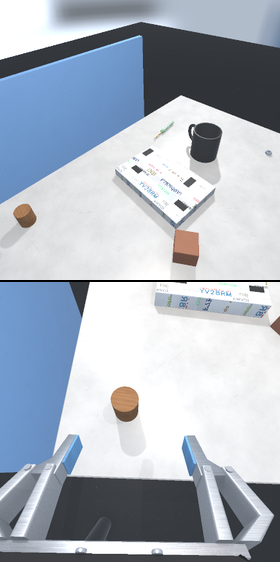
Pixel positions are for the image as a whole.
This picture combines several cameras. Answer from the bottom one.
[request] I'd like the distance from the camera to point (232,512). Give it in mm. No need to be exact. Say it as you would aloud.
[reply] one thousand five millimetres
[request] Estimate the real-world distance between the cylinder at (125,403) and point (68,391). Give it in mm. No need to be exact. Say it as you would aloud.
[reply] one hundred sixteen millimetres
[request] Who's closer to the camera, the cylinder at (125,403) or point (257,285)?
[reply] the cylinder at (125,403)
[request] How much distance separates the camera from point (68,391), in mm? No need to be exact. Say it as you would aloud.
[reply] two hundred forty-five millimetres
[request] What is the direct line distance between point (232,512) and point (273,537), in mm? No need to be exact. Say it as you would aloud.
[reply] two hundred ninety-seven millimetres
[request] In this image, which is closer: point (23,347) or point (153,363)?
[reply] point (153,363)
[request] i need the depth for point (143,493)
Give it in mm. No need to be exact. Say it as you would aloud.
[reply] one thousand twenty-five millimetres
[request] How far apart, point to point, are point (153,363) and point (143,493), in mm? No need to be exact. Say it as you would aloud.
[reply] nine hundred seventy millimetres
